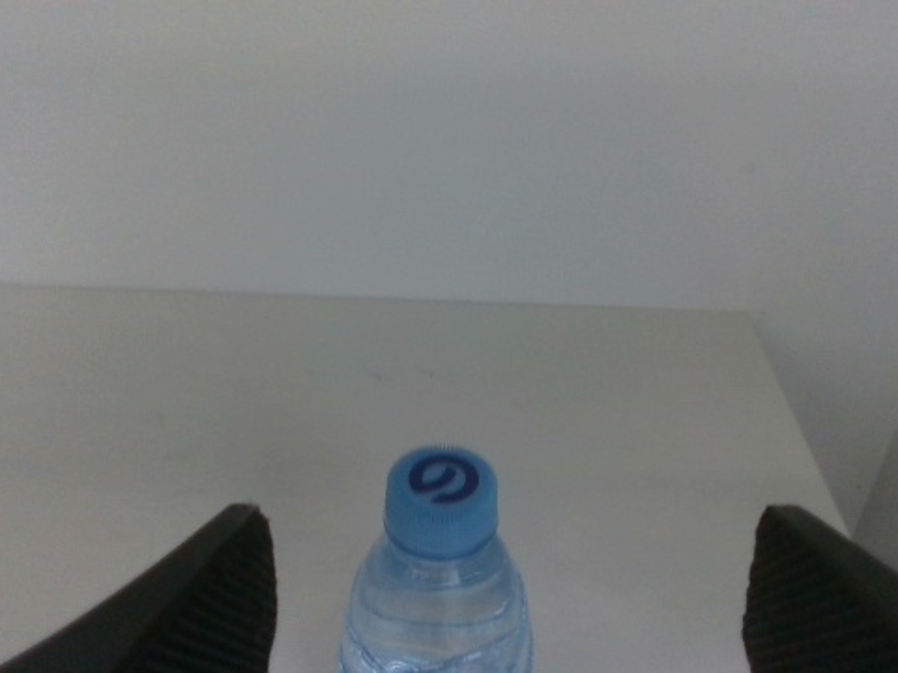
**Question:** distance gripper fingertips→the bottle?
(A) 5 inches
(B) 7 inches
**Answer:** (A) 5 inches

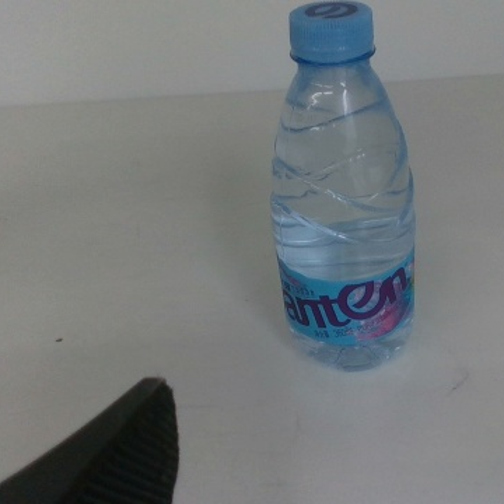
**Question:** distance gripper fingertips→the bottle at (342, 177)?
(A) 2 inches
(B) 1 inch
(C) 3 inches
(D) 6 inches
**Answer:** (D) 6 inches

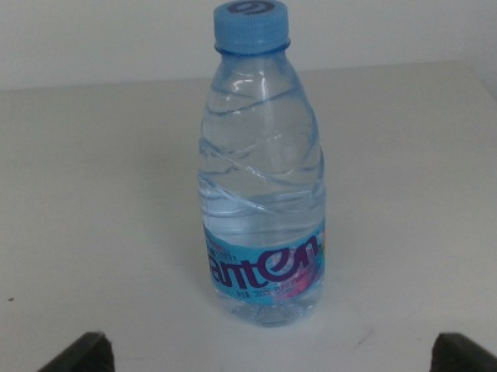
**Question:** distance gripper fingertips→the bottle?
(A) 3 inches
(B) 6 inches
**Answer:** (B) 6 inches

